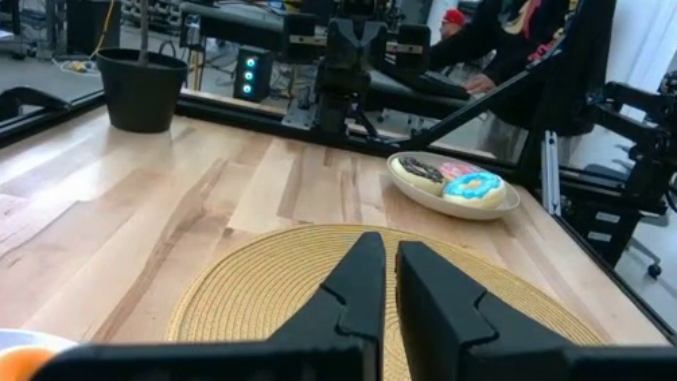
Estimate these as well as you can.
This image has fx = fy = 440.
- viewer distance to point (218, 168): 43.5 centimetres
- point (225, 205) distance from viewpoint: 38.3 centimetres
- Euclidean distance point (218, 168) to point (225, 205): 6.6 centimetres
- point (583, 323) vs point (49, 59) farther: Point (49, 59)
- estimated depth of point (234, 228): 35.8 centimetres
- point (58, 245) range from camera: 30.3 centimetres
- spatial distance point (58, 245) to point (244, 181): 16.6 centimetres
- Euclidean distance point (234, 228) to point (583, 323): 28.6 centimetres
